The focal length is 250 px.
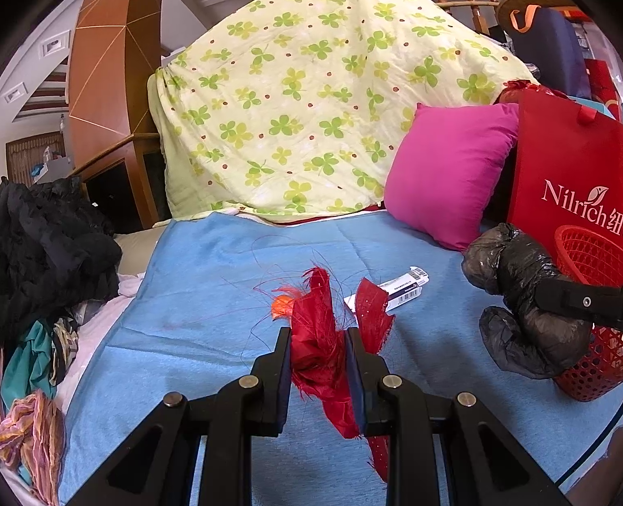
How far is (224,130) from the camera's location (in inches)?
34.31

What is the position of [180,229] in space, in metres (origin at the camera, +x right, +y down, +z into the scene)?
(-0.375, -0.072, 0.637)

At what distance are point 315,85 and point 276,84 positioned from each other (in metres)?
0.160

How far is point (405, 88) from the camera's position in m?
0.638

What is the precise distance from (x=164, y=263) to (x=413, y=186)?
0.651 metres

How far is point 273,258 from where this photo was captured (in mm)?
544

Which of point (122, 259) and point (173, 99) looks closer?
point (122, 259)

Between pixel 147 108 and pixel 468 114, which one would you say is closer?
pixel 468 114

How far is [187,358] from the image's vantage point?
0.966 feet

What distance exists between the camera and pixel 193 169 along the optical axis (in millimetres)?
934

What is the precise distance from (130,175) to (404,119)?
1.039 meters

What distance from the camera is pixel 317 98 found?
86.9cm

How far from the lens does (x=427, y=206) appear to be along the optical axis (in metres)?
0.495

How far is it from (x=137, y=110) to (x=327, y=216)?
0.920 meters

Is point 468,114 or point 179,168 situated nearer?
point 468,114

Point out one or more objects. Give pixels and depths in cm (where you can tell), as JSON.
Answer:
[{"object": "blue blanket", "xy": [194, 317], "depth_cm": 38.5}, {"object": "red Nilrich bag", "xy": [576, 163]}, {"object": "green clover quilt", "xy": [300, 106], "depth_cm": 87.8}, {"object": "frayed red fabric scrap", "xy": [320, 317], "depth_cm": 10.8}, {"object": "pink pillow", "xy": [446, 175], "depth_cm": 43.9}, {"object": "white barcode tag", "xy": [402, 290], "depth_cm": 32.3}]

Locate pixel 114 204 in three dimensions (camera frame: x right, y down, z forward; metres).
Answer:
(-0.852, -0.227, 0.807)

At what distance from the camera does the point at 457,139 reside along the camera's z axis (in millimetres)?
423
